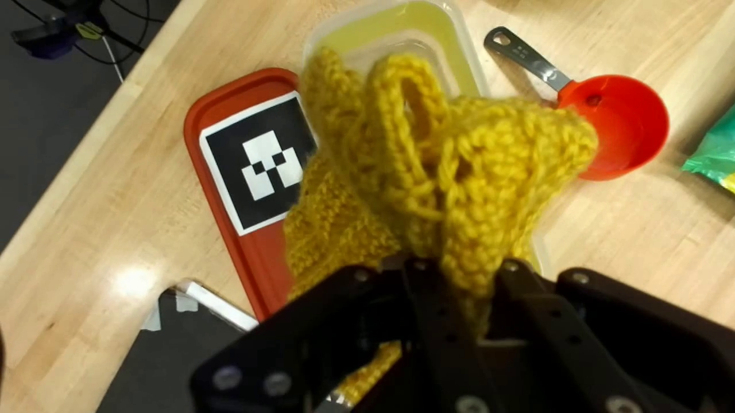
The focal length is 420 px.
Need depth of the cloth at 470,195 from the camera. (Unit: meters) A rough figure will do.
I'd estimate 0.13 m.
If I'm looking through this camera, how far away is the point at 592,196? (Unit: meters) A rough figure will do.
Approximately 0.34 m.
Which one's further back, the point at 525,146 or the point at 433,370?
The point at 525,146 is further.
Need depth of the point at 564,214 from the camera. (Unit: meters) A rough figure will do.
The depth is 0.34 m.
What depth would a depth sensor at the camera report for the point at 237,384? (Unit: meters) A rough figure will do.
I'd estimate 0.08 m.
Measure how far the cloth at 470,195 and the point at 237,384 are from each other. (Unit: meters) A rough figure will do.
Looks like 0.08 m.
Compute the depth of the point at 192,63 in camera coordinates. (Unit: meters) A rough figure will do.
It's 0.35 m away.
Camera-to-point at 627,32 range? (Unit: meters) A rough figure will do.
Around 0.33 m.
